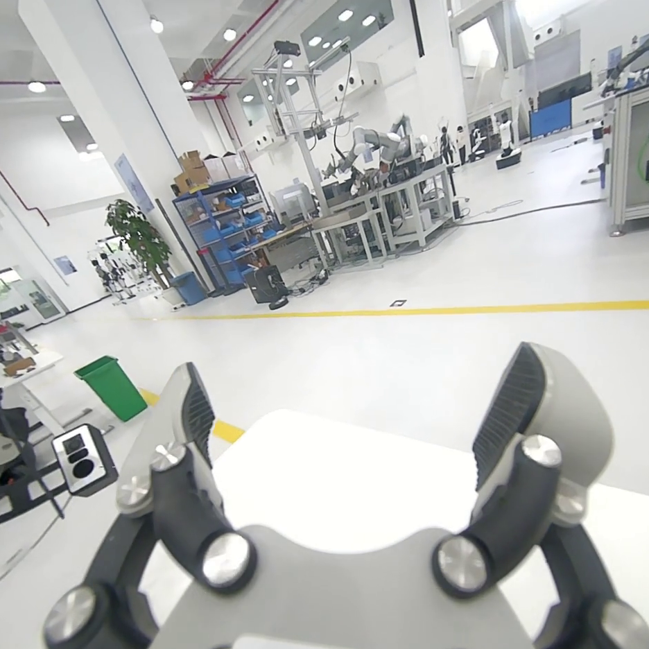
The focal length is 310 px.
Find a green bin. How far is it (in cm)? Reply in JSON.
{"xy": [102, 374], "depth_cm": 222.7}
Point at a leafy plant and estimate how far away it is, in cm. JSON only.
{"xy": [127, 222], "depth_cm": 471.7}
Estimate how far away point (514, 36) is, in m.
5.22
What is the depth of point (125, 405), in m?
2.34
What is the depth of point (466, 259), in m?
3.05
